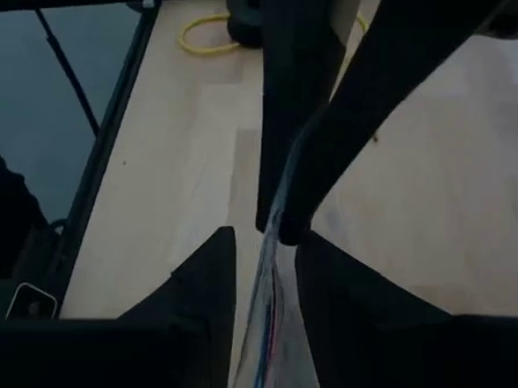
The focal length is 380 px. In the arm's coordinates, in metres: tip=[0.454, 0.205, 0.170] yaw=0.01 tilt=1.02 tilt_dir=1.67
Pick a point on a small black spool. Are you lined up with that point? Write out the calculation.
Small black spool: at (243, 1)
Spot straight below the gripper: (261, 244)
Error right in the image ≈ -0.008 m
Error up in the image ≈ 0.345 m
Image right, in the arm's axes = (cos(yaw), sin(yaw)) = (cos(0.01), sin(0.01)) = (1.000, 0.010)
Image up, in the arm's axes = (-sin(yaw), cos(yaw)) = (-0.010, 1.000)
Move = error right · image right + error up · image up = -0.008 · (1.000, 0.010) + 0.345 · (-0.010, 1.000) = (-0.011, 0.345) m
Target = tip + move = (0.454, 0.205) + (-0.011, 0.345) = (0.443, 0.550) m
Length of the move = √((-0.011)² + 0.345²) = 0.345 m
Lined up (within 0.02 m)? 0.345 ≥ 0.02, so no
